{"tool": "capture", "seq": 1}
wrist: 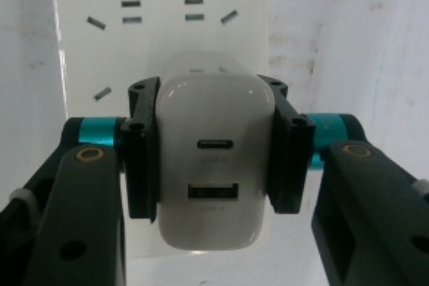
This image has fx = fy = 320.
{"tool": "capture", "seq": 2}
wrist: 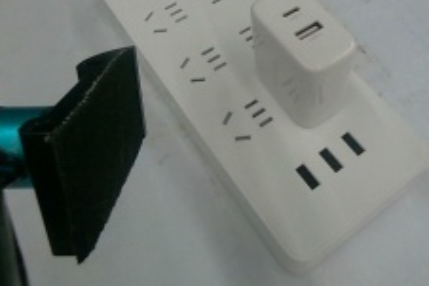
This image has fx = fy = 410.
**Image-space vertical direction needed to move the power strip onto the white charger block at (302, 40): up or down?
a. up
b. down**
a

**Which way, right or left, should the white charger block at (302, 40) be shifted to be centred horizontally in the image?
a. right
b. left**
b

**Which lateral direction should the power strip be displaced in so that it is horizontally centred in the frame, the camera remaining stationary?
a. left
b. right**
a

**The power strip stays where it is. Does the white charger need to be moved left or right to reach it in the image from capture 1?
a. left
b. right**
a

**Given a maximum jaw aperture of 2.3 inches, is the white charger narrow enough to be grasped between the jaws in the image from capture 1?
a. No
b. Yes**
b

